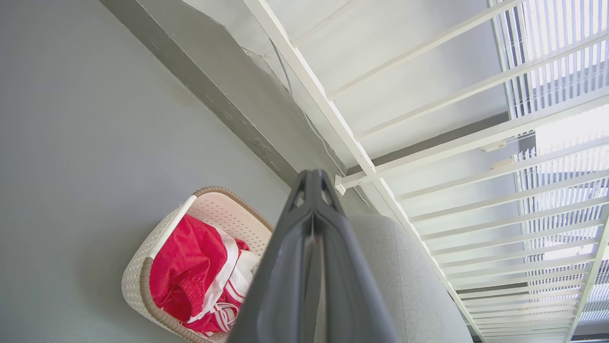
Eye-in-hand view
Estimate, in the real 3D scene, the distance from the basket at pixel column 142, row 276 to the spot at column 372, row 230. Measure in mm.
573 millimetres
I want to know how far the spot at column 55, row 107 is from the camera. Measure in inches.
14.7 inches
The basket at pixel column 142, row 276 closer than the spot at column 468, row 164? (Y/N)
Y
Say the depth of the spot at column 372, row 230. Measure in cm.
68.8 centimetres
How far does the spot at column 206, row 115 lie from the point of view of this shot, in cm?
65.3 centimetres
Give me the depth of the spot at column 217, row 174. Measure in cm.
61.4 centimetres
